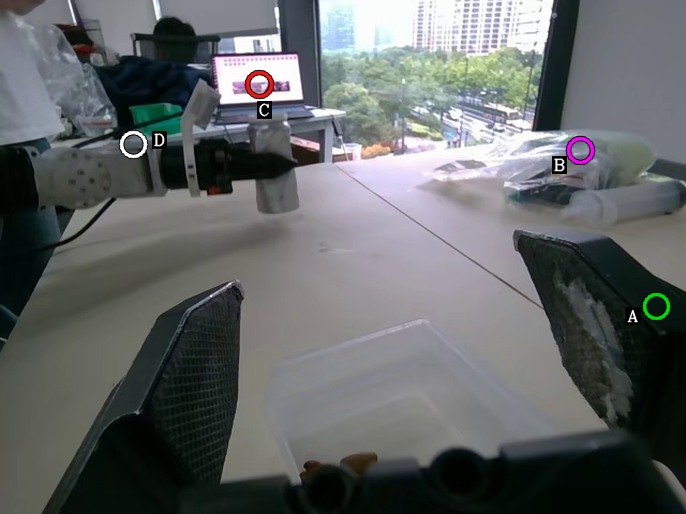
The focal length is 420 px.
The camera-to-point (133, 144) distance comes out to 42 cm.
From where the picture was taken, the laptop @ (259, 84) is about 164 cm away.
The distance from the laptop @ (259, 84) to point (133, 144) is 134 cm.
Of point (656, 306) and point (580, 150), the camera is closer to point (656, 306).
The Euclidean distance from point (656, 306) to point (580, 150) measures 59 cm.
